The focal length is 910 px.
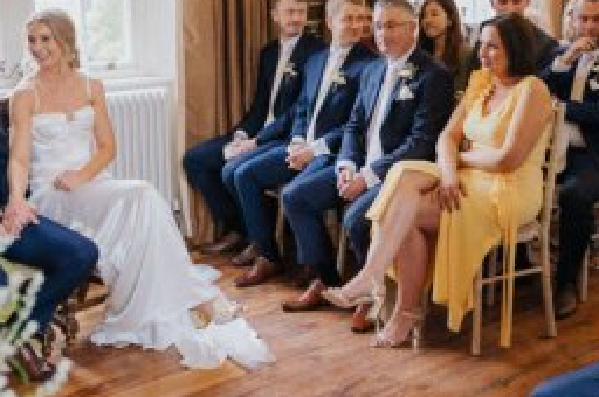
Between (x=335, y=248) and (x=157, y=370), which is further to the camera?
(x=335, y=248)

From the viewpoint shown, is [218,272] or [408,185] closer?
[408,185]

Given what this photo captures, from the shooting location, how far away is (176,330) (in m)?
3.54

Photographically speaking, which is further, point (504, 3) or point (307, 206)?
point (504, 3)

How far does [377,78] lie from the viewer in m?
3.97

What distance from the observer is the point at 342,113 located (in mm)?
4252

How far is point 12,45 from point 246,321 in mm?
1863

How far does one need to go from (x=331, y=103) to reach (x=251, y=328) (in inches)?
45.6

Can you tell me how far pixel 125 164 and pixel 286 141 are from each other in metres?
0.83

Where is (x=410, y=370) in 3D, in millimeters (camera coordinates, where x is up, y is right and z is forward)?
(-601, 394, 3309)

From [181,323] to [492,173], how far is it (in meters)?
1.31

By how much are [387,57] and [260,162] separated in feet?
2.62

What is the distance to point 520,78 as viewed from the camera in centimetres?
338

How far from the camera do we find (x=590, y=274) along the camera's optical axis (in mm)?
4331

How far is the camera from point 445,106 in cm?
378

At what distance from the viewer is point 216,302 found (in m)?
3.72

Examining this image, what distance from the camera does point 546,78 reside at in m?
4.17

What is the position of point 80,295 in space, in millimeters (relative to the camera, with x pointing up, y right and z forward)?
(-366, -840, 3603)

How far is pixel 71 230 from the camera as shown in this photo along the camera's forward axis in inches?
136

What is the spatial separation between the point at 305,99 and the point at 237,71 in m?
0.55

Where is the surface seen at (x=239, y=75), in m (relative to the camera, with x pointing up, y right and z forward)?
(0.66, -0.32, 4.83)
